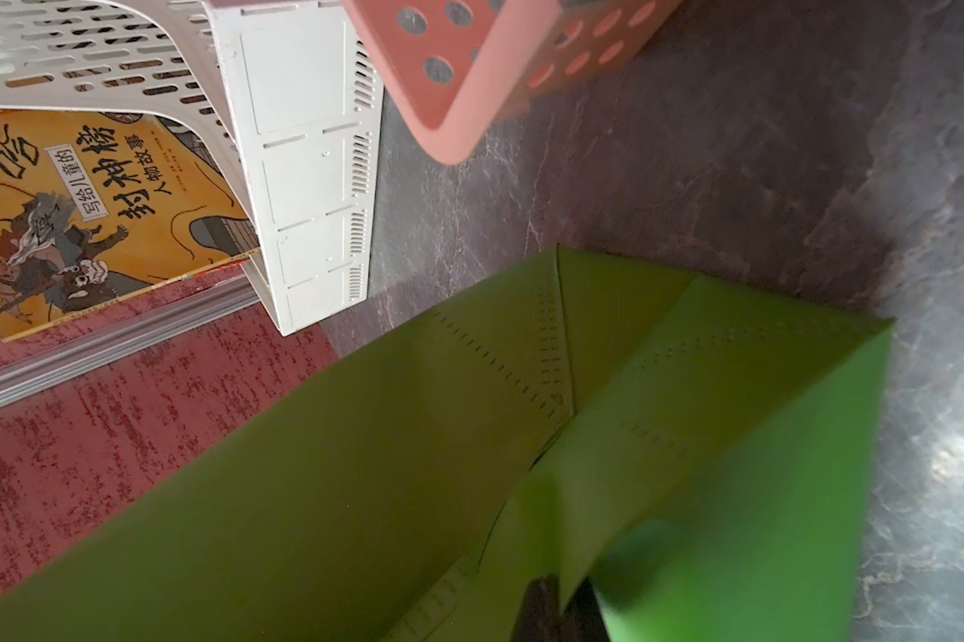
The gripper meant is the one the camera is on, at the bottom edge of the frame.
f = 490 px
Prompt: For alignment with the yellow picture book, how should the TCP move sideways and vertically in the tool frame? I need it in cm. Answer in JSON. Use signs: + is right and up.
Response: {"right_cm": -31.6, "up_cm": 1.1}

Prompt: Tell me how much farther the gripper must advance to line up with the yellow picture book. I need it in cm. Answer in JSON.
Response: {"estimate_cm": 26.1}

